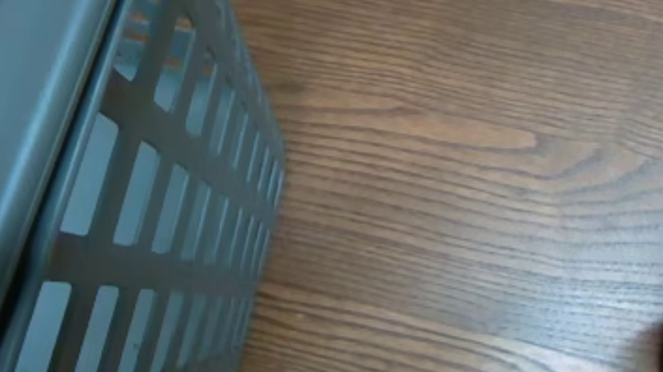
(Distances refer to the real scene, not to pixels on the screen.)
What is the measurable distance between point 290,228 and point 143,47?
230 millimetres

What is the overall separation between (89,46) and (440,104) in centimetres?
29.6

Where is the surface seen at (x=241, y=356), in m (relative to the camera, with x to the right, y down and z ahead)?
(-0.049, 0.095, 0.348)

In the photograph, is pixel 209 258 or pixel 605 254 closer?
pixel 209 258

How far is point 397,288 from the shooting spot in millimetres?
351

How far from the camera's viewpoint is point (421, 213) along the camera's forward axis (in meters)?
0.36

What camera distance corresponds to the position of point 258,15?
404 mm

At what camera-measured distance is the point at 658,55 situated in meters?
0.35

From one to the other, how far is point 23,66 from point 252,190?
7.78 inches

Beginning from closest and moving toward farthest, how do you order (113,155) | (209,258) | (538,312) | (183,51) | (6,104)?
(6,104) → (113,155) → (183,51) → (209,258) → (538,312)

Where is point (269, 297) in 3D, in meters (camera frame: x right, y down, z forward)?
(-0.035, 0.065, 0.363)

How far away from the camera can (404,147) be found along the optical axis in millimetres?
368

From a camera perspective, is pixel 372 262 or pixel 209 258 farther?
pixel 372 262

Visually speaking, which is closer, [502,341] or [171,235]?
[171,235]

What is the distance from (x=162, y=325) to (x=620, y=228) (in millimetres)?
260

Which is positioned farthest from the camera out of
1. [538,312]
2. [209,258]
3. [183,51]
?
[538,312]

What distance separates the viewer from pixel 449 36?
0.38m

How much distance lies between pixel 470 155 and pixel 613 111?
0.09 m

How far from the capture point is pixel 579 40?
0.36 metres

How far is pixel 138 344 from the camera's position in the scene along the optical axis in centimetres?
17.9

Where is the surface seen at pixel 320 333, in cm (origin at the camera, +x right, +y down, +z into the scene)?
(-0.6, 8.5, 35.3)

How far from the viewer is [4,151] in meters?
0.09

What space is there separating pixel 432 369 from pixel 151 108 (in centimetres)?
24.1
